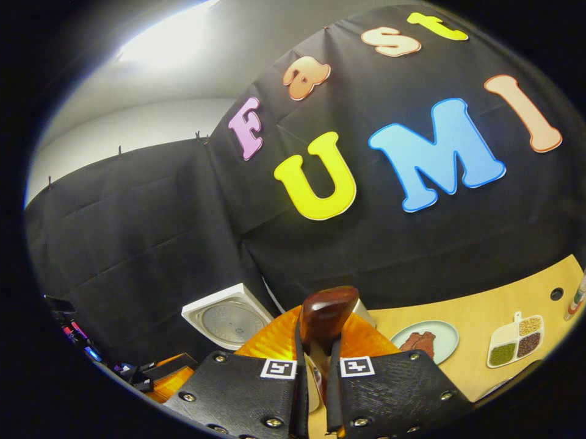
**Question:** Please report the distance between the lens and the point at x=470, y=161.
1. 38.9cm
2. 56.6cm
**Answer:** 1

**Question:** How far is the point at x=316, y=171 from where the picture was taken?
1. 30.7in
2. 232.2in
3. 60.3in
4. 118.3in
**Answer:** 1

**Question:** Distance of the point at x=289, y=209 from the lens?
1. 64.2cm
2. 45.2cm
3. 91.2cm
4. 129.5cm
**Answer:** 3

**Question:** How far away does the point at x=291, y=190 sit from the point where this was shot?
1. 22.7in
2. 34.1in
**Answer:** 2

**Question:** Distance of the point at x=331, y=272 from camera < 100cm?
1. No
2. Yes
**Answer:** 2

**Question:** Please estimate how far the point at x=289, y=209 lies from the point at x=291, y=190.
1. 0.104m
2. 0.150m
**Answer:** 1

